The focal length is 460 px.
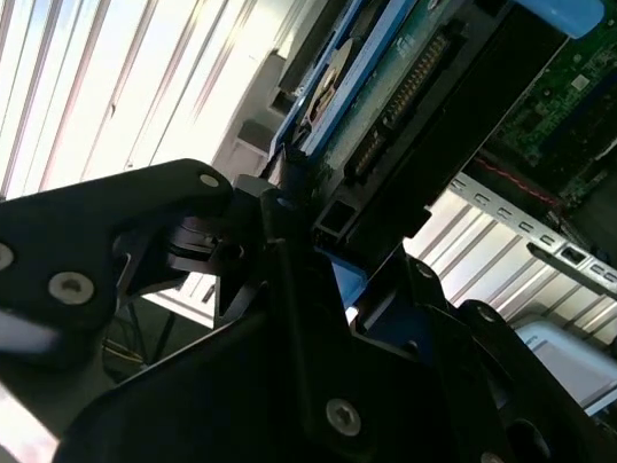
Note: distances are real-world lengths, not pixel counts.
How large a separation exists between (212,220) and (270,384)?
1.92 inches

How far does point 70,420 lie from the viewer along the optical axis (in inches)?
2.50

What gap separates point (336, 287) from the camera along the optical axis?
9.7 cm

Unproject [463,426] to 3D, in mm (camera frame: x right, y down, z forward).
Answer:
(26, 33, 78)

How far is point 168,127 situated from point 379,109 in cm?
41.5

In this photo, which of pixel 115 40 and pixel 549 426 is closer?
pixel 549 426

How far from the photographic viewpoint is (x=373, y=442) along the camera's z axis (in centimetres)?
6.7

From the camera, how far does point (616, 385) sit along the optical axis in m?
0.656

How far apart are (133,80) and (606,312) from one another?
656mm

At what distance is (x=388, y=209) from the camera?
4.84 inches

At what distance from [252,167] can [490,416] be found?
43.8cm

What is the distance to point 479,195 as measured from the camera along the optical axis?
327mm

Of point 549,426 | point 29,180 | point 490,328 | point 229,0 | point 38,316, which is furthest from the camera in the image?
point 29,180

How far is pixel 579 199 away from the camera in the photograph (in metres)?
0.501

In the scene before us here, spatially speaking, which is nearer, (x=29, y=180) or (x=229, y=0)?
(x=229, y=0)

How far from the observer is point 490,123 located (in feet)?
0.359

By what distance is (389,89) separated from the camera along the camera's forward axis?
116 mm

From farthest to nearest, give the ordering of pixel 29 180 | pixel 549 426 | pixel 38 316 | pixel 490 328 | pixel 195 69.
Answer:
1. pixel 29 180
2. pixel 195 69
3. pixel 490 328
4. pixel 549 426
5. pixel 38 316

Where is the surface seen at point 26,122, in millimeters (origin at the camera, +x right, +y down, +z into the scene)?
(-309, -120, 488)

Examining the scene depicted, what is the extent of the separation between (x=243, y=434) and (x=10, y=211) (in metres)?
0.055

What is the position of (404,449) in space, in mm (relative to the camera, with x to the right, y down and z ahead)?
(15, 35, 73)

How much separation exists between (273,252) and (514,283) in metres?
0.566

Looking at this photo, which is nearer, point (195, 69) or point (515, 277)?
point (195, 69)
